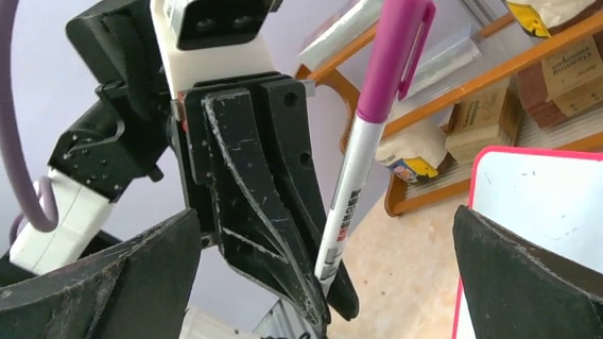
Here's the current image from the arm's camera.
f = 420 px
(1) Is the marker at (407, 17) at a distance of less than 1.2 inches from the tips of the gripper fingers?
Solution: No
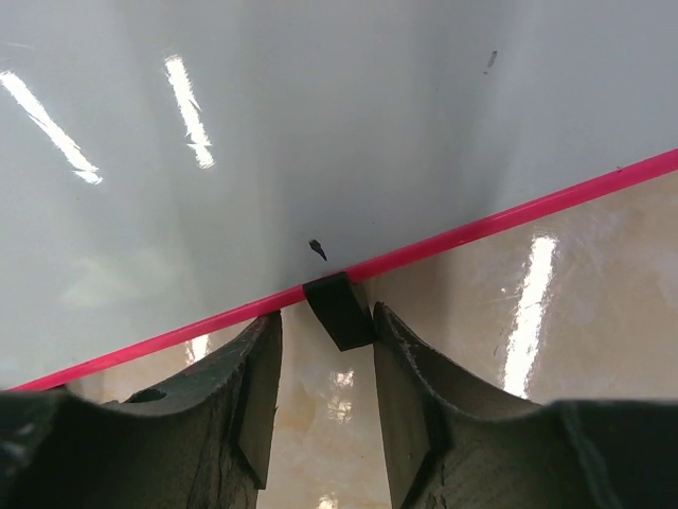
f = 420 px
(2) Is the whiteboard at (189, 140) at a distance of less than 1.3 inches from the tips of the gripper fingers?
Solution: No
